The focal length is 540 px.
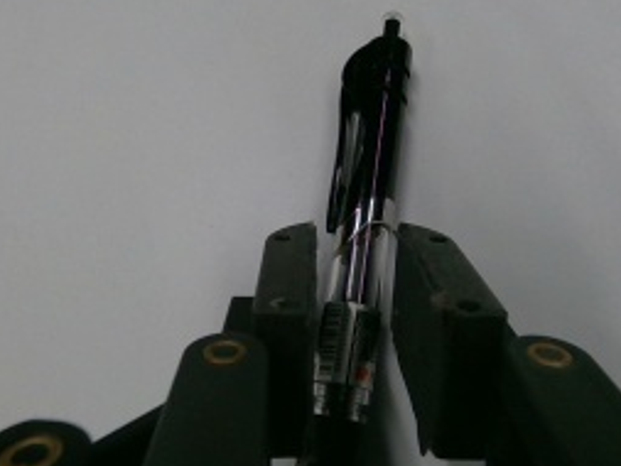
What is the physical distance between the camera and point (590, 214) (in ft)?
0.391

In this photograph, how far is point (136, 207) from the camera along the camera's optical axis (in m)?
0.128

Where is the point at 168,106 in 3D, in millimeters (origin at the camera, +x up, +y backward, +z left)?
(33, -139, 37)

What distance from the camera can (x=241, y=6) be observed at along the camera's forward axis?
150 millimetres

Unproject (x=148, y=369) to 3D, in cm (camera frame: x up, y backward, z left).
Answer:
(-2.9, -11.3, 3.5)

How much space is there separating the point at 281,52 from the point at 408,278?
85 millimetres

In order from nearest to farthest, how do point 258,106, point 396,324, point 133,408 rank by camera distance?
point 396,324 < point 133,408 < point 258,106

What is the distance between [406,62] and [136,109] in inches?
2.77

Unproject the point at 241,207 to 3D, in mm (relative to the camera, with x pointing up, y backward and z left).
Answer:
(6, -126, 16)

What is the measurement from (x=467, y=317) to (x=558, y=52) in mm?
100

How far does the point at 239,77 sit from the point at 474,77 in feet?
0.199

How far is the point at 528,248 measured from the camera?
117 mm

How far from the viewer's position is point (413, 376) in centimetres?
7.9

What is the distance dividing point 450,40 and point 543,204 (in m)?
0.051

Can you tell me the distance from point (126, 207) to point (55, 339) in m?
0.034

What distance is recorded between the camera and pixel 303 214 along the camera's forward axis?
0.408ft

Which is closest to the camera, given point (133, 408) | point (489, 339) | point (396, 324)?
point (489, 339)

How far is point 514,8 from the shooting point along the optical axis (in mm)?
143

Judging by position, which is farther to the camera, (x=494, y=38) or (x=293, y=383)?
(x=494, y=38)

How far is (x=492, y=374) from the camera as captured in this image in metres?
0.068

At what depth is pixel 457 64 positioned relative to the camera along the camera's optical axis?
0.137 m

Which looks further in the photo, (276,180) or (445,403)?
(276,180)

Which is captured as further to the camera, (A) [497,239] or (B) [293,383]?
(A) [497,239]
